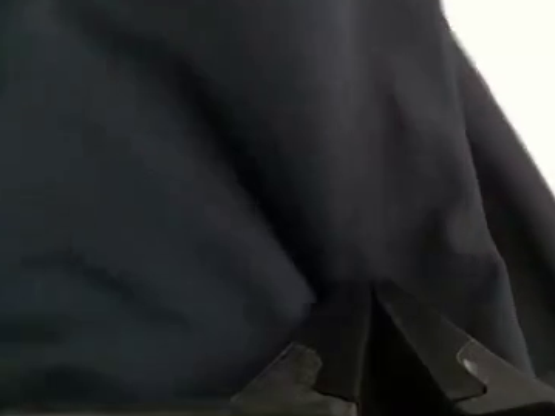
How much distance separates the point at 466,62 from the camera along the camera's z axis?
0.457 ft

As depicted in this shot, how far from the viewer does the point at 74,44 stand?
0.394ft

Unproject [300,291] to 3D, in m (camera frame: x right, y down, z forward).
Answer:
(0.006, 0.019, 0.116)

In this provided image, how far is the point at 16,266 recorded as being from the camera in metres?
0.114

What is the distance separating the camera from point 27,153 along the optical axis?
0.117 meters

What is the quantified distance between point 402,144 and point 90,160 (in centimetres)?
7.4

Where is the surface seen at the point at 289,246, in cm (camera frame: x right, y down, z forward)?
(0.3, 0.9, 11.8)

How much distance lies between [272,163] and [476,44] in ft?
0.250

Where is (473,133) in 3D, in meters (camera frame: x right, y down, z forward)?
(0.053, -0.020, 0.131)

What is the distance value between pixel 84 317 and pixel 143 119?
47mm

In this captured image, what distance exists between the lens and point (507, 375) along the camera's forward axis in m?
0.062

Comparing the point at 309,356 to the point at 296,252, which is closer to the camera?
the point at 309,356

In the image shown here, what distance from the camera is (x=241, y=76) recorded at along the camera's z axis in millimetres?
120

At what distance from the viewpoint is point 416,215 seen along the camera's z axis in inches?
4.72

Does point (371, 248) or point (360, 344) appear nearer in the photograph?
point (360, 344)

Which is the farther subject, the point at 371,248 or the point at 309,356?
the point at 371,248

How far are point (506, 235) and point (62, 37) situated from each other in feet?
0.395

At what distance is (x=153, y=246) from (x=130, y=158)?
0.021 m

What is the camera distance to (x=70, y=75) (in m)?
0.119

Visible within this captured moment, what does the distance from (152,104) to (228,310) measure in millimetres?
51

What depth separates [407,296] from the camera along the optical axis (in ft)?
0.303
